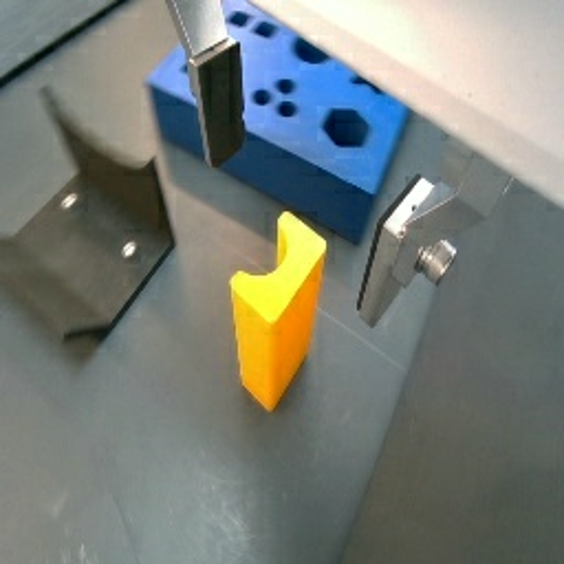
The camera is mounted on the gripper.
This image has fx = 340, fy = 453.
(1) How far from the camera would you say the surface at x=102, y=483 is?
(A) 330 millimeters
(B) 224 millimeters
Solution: B
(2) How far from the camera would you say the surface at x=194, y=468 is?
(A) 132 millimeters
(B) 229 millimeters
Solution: B
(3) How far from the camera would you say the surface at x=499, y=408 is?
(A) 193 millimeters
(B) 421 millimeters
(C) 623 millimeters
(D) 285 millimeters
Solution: A
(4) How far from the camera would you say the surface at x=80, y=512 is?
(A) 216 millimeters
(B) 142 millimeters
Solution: A
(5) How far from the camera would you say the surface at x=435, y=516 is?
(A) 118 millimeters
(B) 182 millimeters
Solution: B
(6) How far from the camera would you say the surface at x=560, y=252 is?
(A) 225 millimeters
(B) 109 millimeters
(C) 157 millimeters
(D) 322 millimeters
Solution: A
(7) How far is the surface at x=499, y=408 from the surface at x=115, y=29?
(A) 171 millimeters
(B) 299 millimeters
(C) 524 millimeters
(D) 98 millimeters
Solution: C
